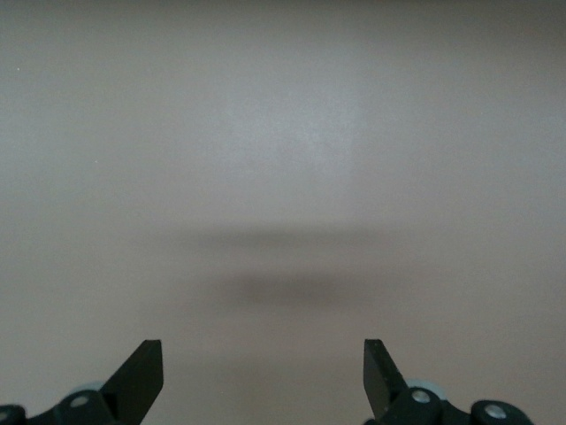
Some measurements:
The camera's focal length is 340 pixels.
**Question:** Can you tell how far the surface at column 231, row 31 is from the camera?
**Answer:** 0.485 m

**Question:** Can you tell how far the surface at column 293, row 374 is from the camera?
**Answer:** 0.544 m

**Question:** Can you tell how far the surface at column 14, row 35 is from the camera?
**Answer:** 0.491 m

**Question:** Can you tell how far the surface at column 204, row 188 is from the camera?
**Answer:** 0.512 m

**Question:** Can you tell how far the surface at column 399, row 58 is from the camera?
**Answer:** 0.485 m

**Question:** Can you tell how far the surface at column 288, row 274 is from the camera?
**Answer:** 0.525 m

